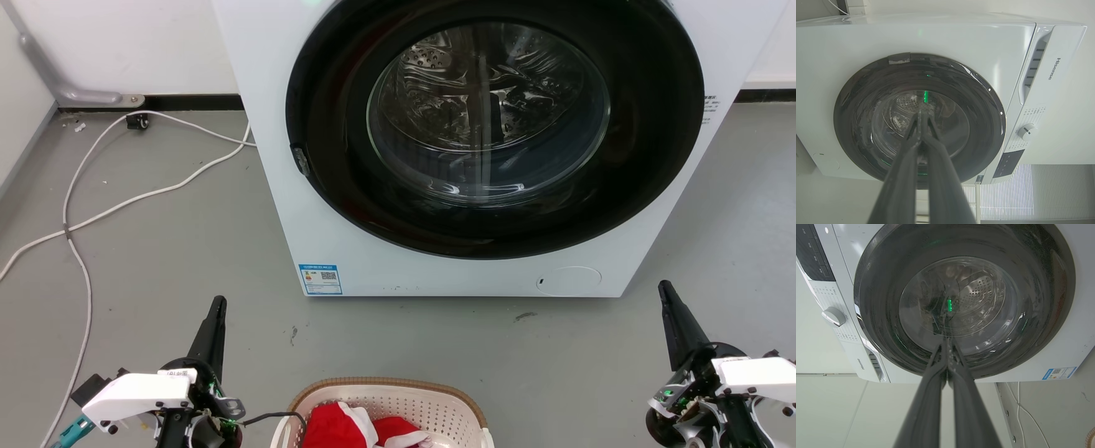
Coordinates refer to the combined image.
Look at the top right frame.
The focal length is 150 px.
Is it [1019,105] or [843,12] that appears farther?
[843,12]

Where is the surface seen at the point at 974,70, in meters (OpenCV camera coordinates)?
(0.068, -0.100, 0.373)

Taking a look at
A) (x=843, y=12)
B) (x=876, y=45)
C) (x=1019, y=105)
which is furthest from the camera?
(x=843, y=12)

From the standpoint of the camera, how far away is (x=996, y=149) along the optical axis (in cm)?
50.0

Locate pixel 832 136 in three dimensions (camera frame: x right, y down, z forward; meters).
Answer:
(-0.398, 0.090, 0.492)

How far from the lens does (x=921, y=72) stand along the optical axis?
0.346 metres

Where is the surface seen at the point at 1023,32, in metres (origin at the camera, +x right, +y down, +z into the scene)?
(0.165, -0.169, 0.339)

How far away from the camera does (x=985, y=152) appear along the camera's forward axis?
50.1cm

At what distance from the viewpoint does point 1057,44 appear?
37.1 cm

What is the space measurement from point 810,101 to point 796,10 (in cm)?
42.1

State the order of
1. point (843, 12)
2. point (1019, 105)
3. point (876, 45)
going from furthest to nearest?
point (843, 12)
point (1019, 105)
point (876, 45)

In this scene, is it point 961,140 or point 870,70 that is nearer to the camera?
point 870,70

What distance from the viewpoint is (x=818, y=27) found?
30.0cm

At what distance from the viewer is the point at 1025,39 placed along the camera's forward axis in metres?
0.348

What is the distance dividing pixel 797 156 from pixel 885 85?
1.676 ft

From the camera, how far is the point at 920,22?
0.313m

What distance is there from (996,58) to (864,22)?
1.051 feet

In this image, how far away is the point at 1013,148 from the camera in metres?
0.595

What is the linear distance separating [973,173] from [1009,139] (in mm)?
171

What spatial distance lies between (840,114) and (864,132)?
89 millimetres

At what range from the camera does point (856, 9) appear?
77.4 centimetres

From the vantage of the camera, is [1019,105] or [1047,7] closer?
[1019,105]

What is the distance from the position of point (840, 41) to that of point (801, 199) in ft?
2.137
